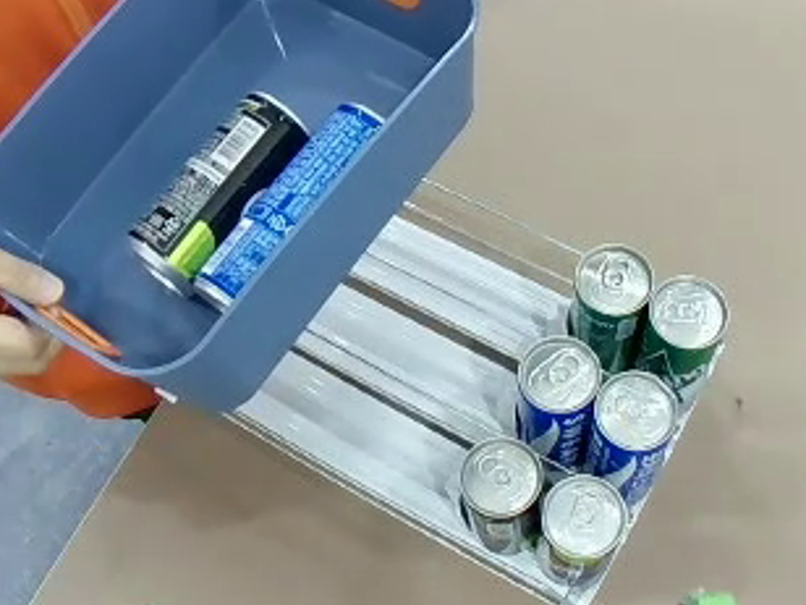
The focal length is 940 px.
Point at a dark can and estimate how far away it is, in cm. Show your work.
Position in the image: (561, 373)
Edge pixels: (519, 403), (592, 403)
Size in the image = 592 − 519 = 73 px
Actual size ≈ 4.5 cm
Depth = focal length × actual size / size in the image = 940 × 4.5 / 73 = 57.9 cm
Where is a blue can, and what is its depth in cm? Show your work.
Position in the image: (637, 412)
Edge pixels: (595, 421), (666, 451)
Size in the image = √((666 − 595)² + (451 − 421)²) = 77 px
Actual size ≈ 4.7 cm
Depth = focal length × actual size / size in the image = 940 × 4.7 / 77 = 57.4 cm
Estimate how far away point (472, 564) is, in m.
0.67
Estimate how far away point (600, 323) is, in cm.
59.9
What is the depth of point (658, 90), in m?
0.83
